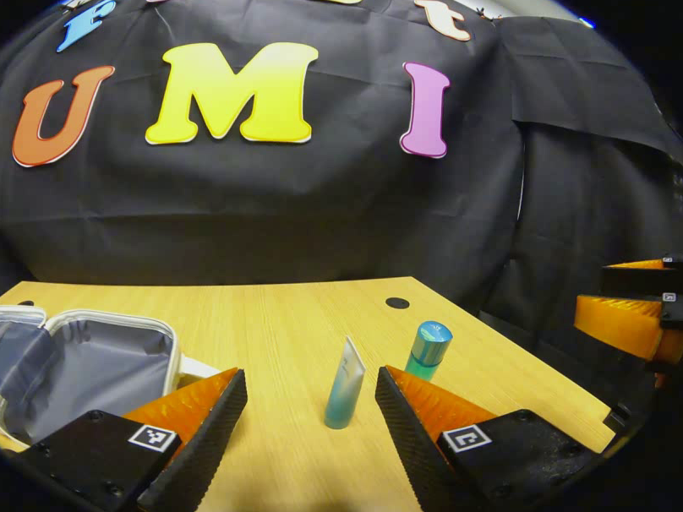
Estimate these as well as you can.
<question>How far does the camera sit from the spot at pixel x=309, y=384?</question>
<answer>~30.3cm</answer>
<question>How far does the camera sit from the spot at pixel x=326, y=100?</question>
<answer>~48.1cm</answer>
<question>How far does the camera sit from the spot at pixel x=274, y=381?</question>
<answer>~30.0cm</answer>
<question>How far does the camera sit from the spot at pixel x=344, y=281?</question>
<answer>~63.5cm</answer>
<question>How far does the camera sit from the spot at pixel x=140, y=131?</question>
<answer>~36.3cm</answer>
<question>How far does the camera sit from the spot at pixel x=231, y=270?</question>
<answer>~53.5cm</answer>
